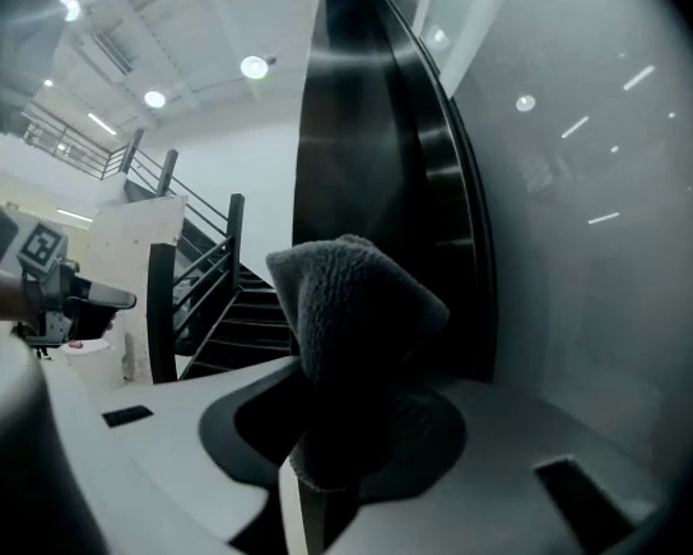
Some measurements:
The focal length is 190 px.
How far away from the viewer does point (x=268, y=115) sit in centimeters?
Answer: 297 cm
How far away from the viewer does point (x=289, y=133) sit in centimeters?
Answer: 296 cm
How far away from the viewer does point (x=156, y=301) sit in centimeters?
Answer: 104 cm
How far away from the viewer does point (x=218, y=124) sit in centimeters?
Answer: 285 cm
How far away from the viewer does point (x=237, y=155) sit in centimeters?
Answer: 286 cm
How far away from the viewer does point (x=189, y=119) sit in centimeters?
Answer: 276 cm
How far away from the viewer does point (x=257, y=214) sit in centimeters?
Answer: 288 cm
